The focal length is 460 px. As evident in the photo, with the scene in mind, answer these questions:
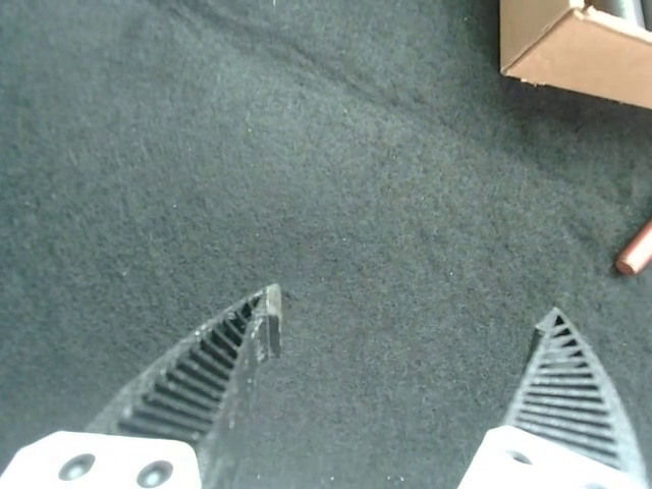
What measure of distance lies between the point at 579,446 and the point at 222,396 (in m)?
0.07

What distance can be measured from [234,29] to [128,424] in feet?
0.68

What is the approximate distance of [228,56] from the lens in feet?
0.77

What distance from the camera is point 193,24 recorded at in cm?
23.1

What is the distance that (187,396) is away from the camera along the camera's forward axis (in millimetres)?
90

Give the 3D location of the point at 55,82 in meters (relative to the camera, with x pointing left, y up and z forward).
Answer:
(0.120, 0.071, 0.213)

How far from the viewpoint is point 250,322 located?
0.12m

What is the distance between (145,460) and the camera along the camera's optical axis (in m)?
0.07

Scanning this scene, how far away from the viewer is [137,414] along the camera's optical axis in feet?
0.28

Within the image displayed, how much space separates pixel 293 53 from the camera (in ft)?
0.80

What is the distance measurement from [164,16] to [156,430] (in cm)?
20.7

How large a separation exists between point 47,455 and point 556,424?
0.09 m

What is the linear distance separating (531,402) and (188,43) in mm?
217

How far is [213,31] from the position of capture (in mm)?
233

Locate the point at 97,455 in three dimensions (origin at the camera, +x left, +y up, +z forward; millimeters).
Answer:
(34, -34, 72)

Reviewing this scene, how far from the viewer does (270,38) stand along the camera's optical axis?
0.789 feet

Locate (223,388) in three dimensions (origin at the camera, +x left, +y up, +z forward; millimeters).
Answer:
(19, -31, 95)
